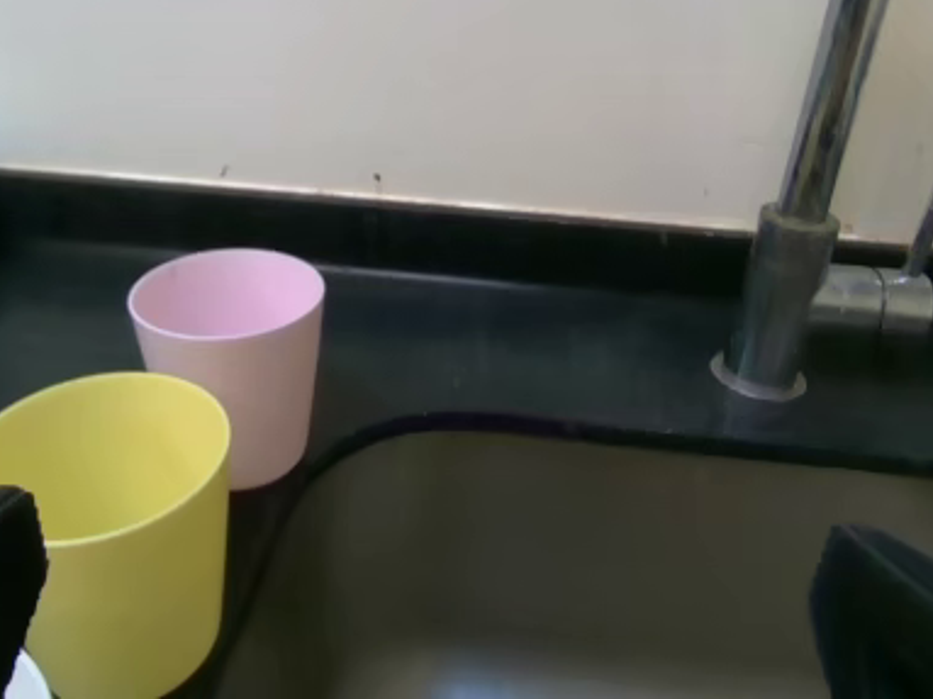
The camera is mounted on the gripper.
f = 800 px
Q: How far must I push the gripper forward so the fingertips line up with the faucet at column 807, row 293 in centimetres? Format: JSON
A: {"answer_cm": 25.5}
Q: Compared with the jaws, is the pink cup at column 222, row 305 on the left or the right? Format: JSON
A: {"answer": "left"}
Q: Say whether the arm needs to shift left or right to align with the yellow cup at column 108, row 444. Format: JSON
A: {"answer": "left"}
Q: Find the left/right offset of the faucet at column 807, row 293 relative to the tips of the gripper. Report lengths in centimetres. Format: JSON Positive means left.
A: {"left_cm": -17.2}
Q: Is the yellow cup at column 108, row 444 still farther away than 5.4 centimetres along the line the tool tip is pointing? Format: JSON
A: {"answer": true}
